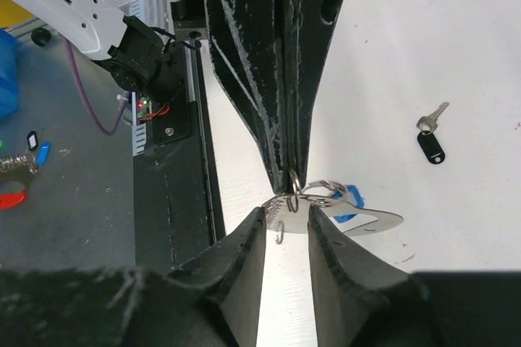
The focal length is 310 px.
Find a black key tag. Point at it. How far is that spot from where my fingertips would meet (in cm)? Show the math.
Where the fingertips would meet: at (286, 213), depth ≈ 14.9 cm
Black key tag: at (428, 142), depth ≈ 40.5 cm
Ahead = object depth − fingertip depth = 40.5 − 14.9 = 25.6 cm
Right of the fingertips ≈ 18.2 cm
Down from the fingertips ≈ -6.1 cm
Straight-line distance = √(ahead² + right² + down²) = √(25.6² + 18.2² + (-6.1)²) = 32.0 cm
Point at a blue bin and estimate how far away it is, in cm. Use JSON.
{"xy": [0, 82], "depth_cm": 62.5}
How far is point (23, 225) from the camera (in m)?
0.563
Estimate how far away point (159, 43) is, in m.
0.463
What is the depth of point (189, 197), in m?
0.482
